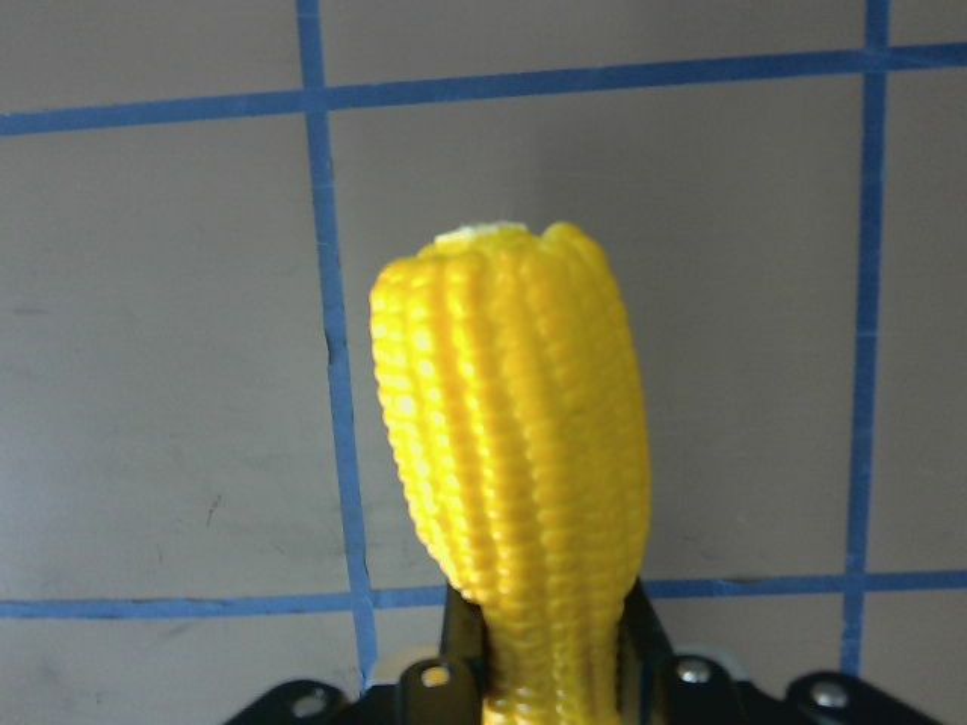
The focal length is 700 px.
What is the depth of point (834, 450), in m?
0.324
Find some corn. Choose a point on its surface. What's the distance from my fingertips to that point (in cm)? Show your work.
Where the fingertips would meet: pixel (541, 615), depth: about 16.0 cm
Corn: pixel (511, 401), depth: about 12.0 cm
Forward = object depth - fingertip depth = 12.0 - 16.0 = -4.0 cm
Right of the fingertips: about -0.8 cm
Down from the fingertips: about -5.2 cm
Distance = sqrt(forward^2 + right^2 + down^2) = sqrt((-4.0)^2 + (-0.8)^2 + (-5.2)^2) = 6.6 cm
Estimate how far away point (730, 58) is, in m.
0.295
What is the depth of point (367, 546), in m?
0.343
